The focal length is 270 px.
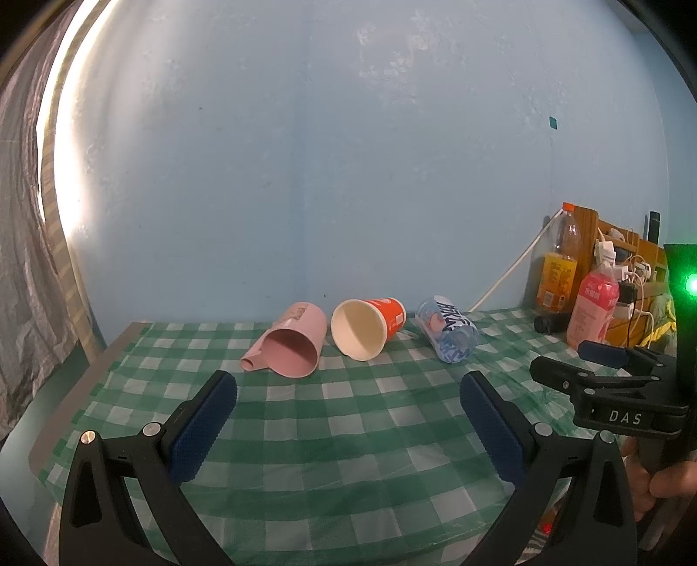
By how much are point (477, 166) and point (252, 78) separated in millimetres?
442

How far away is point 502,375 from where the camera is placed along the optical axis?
336mm

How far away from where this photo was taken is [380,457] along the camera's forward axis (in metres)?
0.23

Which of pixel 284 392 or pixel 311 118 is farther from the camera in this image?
pixel 311 118

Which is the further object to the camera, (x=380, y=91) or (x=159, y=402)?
(x=380, y=91)

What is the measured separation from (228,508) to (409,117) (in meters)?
0.58

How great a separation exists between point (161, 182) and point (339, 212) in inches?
13.00

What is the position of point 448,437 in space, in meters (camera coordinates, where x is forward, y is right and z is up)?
(0.244, 0.110, -0.156)

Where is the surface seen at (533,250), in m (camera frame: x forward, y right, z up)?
(0.516, 0.442, 0.102)

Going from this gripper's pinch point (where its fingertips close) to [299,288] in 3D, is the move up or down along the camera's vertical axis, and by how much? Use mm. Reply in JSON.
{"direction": "up", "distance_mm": 44}

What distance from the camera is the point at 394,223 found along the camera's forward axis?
45.4 centimetres

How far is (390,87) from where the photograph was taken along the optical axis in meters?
0.36

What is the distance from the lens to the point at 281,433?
0.25 metres

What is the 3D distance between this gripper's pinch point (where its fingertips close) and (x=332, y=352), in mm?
276

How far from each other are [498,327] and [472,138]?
376mm

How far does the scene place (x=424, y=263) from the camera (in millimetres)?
489

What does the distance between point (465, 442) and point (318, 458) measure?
0.15 m

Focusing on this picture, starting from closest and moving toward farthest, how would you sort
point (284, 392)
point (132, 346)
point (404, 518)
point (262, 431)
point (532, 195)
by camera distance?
point (404, 518) < point (262, 431) < point (284, 392) < point (132, 346) < point (532, 195)

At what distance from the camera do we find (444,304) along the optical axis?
0.41 metres

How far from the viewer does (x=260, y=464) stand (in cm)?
20.7

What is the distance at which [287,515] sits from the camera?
0.16 meters

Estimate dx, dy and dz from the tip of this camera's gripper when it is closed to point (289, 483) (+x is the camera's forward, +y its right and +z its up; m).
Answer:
(0.061, -0.051, -0.136)

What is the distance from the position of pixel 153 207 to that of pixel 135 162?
0.11 meters

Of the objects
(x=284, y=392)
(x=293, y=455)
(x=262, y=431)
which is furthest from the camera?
(x=284, y=392)

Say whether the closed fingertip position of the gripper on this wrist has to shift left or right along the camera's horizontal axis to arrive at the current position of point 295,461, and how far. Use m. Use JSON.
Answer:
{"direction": "left", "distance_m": 0.049}

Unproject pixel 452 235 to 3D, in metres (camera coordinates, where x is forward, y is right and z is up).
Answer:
(0.478, 0.203, 0.112)

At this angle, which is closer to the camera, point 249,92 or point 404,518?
point 404,518
